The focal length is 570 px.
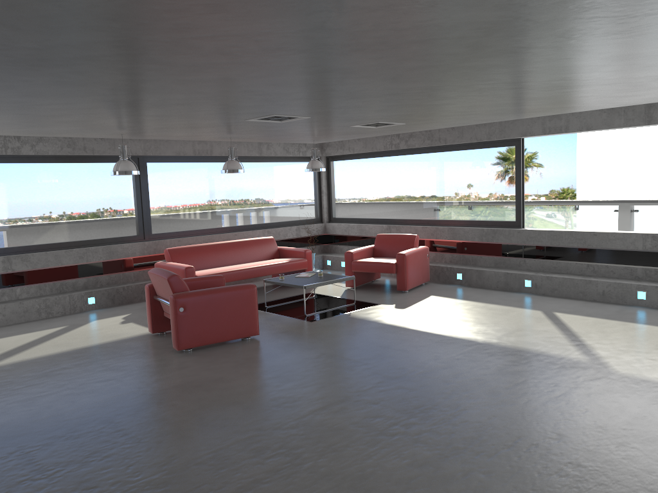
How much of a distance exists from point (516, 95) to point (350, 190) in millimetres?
6803

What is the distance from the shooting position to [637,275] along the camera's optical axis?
8149 millimetres

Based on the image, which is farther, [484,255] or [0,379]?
[484,255]

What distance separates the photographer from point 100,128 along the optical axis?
23.4ft

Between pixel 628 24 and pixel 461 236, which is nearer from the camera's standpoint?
pixel 628 24

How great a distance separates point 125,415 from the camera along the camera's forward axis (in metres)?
4.71

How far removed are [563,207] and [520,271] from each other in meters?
2.82

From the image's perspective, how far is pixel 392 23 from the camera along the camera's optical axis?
2.95 meters

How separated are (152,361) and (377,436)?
3064mm

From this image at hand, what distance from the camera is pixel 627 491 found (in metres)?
3.28

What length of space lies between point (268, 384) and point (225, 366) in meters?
0.76

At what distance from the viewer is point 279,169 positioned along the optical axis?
475 inches

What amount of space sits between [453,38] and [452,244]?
7.35m

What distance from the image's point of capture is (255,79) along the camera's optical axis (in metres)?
4.31

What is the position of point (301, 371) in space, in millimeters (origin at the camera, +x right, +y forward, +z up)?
(-270, 5637, -1236)

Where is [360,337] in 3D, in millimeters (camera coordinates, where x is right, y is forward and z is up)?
(378, 6766, -1087)

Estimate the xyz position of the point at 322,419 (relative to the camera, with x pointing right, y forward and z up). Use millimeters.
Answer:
(-53, 4458, -1355)

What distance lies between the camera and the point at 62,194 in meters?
9.09

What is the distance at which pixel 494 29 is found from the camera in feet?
10.4

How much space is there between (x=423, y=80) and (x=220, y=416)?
319 cm

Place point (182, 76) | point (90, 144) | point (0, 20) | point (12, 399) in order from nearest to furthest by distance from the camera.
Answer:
point (0, 20) < point (182, 76) < point (12, 399) < point (90, 144)

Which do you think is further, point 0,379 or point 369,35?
point 0,379

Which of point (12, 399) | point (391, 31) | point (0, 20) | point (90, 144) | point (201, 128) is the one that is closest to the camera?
point (0, 20)
